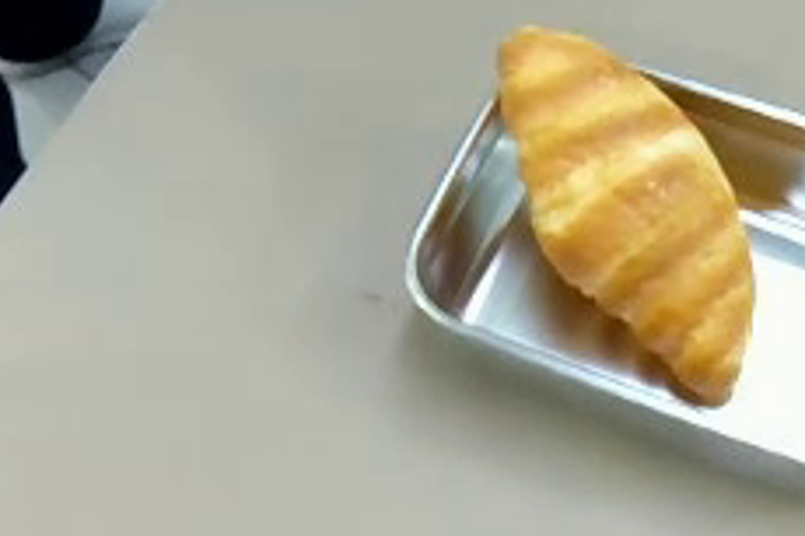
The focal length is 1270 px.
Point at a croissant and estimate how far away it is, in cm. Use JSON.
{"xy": [631, 201], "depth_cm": 42.4}
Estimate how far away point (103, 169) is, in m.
0.531
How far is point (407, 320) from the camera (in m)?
0.485
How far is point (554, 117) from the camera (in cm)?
43.7
